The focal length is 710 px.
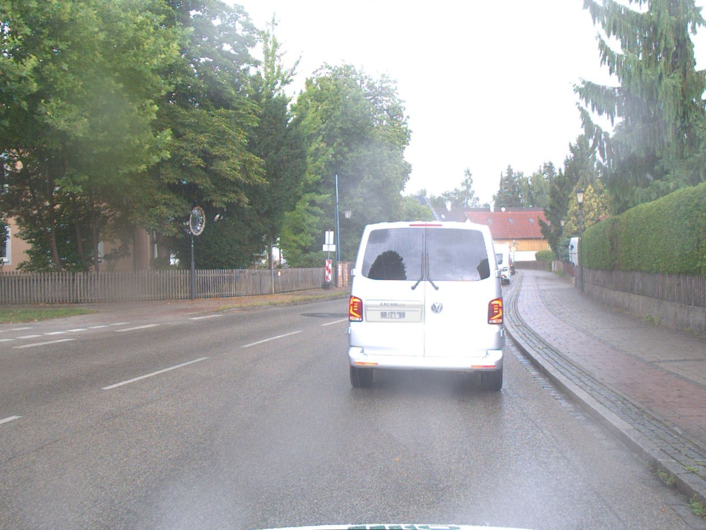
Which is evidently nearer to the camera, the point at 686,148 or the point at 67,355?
the point at 67,355

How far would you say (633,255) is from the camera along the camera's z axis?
17.8 meters

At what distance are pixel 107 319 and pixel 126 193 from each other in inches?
210

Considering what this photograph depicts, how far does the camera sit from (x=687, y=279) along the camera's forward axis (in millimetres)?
13625

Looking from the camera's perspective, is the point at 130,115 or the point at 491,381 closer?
the point at 491,381

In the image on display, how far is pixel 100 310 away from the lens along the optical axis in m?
21.4

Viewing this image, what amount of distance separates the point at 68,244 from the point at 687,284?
19590 millimetres

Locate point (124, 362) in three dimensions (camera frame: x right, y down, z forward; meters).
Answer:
(-3.48, 1.41, 10.93)

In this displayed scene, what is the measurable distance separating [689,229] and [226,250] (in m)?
17.3

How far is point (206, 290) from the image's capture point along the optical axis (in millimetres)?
25691

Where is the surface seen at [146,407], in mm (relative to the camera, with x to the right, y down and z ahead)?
(-2182, 1436, 7574)

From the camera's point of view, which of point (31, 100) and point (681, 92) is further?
point (681, 92)

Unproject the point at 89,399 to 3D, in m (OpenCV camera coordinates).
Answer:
(-2.93, 1.42, 8.00)

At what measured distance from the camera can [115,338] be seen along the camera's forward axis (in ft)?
46.5

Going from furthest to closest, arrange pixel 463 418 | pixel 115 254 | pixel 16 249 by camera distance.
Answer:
pixel 16 249 → pixel 115 254 → pixel 463 418

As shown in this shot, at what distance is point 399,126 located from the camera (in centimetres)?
5668

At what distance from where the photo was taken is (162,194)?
22.5m

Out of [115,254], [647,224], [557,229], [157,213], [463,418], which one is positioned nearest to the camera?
[463,418]

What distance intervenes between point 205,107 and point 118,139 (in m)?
8.93

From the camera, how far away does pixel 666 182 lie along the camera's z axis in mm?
19353

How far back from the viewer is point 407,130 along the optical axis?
185 ft

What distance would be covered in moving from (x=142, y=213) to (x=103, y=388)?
556 inches

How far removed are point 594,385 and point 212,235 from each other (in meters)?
19.7
